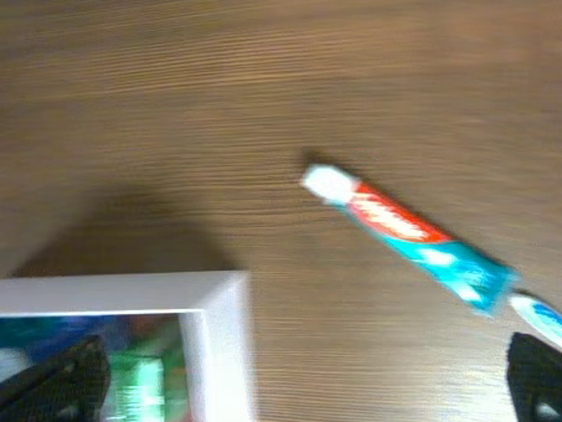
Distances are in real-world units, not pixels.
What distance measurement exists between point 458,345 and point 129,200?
0.252 meters

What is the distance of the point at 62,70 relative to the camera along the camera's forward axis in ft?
0.985

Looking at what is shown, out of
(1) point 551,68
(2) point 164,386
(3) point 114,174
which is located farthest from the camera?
(3) point 114,174

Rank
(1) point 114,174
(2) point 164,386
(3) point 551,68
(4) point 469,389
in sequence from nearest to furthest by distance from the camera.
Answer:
1. (2) point 164,386
2. (3) point 551,68
3. (4) point 469,389
4. (1) point 114,174

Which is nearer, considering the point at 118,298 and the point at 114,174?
the point at 118,298

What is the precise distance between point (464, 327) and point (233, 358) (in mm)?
153

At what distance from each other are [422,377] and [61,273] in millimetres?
275

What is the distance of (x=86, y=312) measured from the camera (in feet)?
0.682

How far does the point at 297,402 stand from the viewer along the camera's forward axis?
287 millimetres

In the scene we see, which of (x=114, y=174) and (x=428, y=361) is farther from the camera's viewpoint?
(x=114, y=174)

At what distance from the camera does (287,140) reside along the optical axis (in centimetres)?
27.5

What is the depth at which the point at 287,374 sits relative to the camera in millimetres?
287

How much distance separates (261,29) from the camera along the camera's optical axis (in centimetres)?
27.4

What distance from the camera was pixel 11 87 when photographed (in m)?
0.308

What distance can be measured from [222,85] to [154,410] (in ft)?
0.670

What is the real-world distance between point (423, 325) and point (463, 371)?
1.62 inches

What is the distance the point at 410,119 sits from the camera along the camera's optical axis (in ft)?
0.856

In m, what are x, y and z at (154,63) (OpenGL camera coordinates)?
(-0.089, 0.104, -0.288)

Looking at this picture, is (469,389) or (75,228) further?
(75,228)

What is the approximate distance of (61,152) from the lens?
304 mm

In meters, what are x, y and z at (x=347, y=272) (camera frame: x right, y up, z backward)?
(0.046, -0.042, -0.275)

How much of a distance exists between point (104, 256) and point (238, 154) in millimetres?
127

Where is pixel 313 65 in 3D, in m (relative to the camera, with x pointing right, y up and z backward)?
(0.022, 0.098, -0.269)
